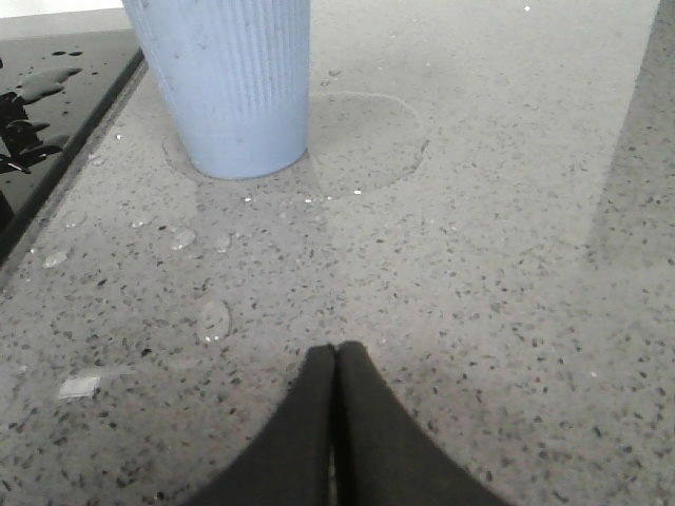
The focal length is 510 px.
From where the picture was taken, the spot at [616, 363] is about 15 centimetres away.
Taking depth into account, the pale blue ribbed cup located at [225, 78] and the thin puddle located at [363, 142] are 8 centimetres apart.
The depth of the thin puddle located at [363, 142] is 26 centimetres.
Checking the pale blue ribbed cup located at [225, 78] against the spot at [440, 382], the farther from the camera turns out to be the pale blue ribbed cup located at [225, 78].
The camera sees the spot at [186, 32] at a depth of 18 centimetres.
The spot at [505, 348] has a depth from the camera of 16 centimetres.
